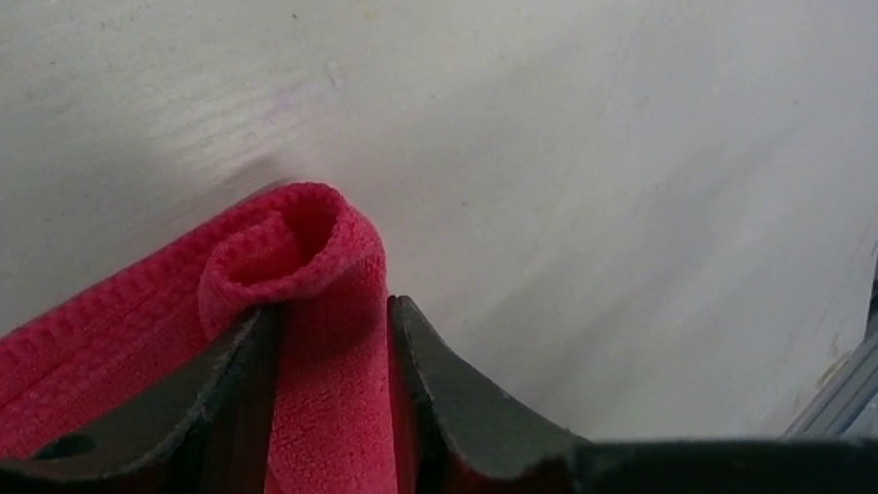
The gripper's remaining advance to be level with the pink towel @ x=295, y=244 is 1.4 centimetres.
